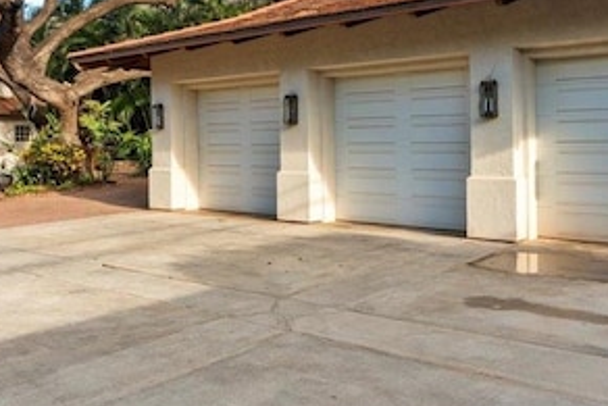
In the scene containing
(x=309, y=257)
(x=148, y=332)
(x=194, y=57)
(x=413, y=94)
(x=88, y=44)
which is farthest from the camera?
(x=88, y=44)

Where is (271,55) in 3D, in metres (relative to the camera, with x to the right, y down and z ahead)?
(-0.51, -2.42, 10.72)

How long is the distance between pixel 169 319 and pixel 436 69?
5.67 metres

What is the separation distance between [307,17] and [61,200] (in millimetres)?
8147

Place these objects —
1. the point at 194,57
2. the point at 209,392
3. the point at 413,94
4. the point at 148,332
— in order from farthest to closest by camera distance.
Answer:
the point at 194,57 → the point at 413,94 → the point at 148,332 → the point at 209,392

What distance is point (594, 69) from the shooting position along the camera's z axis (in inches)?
314

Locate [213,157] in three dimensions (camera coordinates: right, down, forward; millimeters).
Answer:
(-1696, -888, 12685)

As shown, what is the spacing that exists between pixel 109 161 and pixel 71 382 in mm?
15772

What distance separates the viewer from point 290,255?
7.82 meters

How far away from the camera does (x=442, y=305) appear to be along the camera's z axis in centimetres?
544

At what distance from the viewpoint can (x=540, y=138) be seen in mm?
8515

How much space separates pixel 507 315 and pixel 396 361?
4.40ft

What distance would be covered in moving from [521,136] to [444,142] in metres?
1.26

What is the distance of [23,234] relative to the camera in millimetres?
10039

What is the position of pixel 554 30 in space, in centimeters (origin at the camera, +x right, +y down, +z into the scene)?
(306, -210, 782)

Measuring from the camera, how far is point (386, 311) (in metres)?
5.30

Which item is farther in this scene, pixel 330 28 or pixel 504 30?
pixel 330 28

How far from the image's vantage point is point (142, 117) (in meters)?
22.9

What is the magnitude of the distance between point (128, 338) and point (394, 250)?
3.87 meters

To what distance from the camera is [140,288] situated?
6337mm

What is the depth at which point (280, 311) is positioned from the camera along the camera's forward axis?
5.40 m

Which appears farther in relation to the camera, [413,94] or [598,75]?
[413,94]

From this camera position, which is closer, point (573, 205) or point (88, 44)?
point (573, 205)
